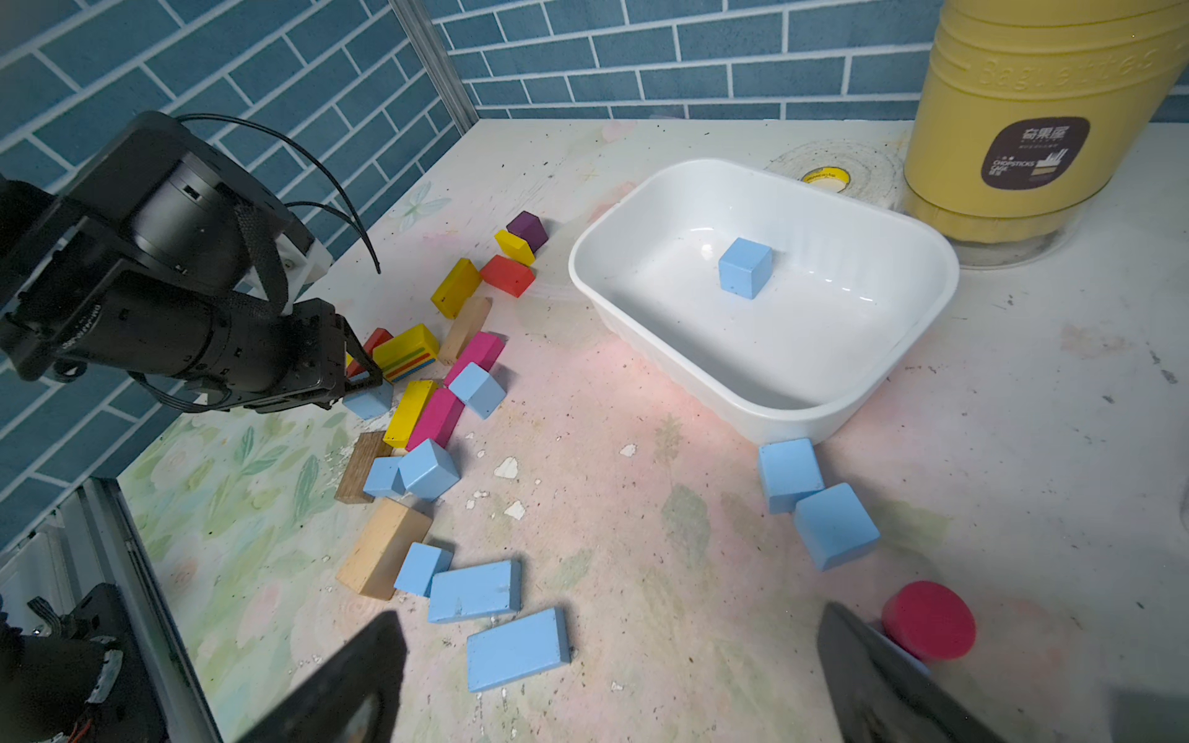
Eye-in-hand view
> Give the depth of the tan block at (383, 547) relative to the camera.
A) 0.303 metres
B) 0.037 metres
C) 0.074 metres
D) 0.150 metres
A
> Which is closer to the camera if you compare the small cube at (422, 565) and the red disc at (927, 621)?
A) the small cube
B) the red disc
B
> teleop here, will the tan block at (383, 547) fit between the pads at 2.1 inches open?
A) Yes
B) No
A
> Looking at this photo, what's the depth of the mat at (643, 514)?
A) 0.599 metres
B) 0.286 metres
B
